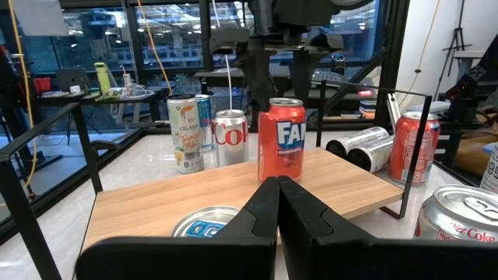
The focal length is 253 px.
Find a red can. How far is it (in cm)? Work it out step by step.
Pixel: (281, 140)
Edge pixels: (257, 140), (304, 140)
Span in pixels = 304 - 257 = 47 px
Real span ≈ 6.5 cm
Distance = focal length * real span / span in pixels = 253 * 6.5 / 47 = 35.0 cm
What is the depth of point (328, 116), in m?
0.86
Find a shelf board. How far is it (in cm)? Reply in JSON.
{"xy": [327, 183], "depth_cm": 38.2}
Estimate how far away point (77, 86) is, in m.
2.20
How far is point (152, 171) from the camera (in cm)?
53.9
